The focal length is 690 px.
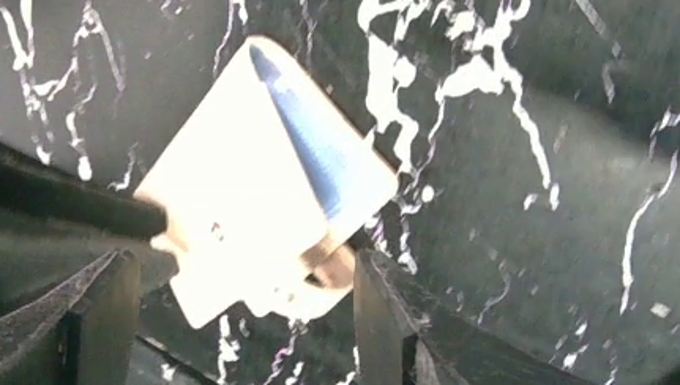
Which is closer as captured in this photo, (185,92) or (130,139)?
(185,92)

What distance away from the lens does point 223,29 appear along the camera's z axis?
0.26m

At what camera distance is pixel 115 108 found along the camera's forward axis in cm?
31.2

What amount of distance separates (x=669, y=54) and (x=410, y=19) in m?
0.07

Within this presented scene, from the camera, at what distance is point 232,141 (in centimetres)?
26.6

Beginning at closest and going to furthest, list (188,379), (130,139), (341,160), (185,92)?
1. (341,160)
2. (185,92)
3. (130,139)
4. (188,379)

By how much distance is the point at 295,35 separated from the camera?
0.24m

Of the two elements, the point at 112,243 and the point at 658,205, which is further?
the point at 112,243

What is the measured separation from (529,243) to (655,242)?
37 millimetres

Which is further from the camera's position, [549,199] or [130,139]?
[130,139]

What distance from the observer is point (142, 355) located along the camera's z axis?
384 millimetres

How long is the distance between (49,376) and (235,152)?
186 millimetres

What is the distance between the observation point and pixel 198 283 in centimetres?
29.1

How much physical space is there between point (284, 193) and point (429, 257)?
58 millimetres

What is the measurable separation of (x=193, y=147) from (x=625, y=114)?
6.40 inches

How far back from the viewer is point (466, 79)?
0.22 m

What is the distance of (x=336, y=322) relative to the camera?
288 millimetres

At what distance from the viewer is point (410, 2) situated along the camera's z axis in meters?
0.22

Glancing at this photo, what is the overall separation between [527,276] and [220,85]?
0.437 feet

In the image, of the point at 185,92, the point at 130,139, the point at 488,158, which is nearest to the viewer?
the point at 488,158

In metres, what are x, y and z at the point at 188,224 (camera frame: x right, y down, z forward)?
(-0.065, 0.014, 0.286)

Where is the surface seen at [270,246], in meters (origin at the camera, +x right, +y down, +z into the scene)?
(-0.027, 0.021, 0.264)

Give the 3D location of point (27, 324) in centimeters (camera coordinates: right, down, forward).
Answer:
(-4.5, 1.9, 9.5)
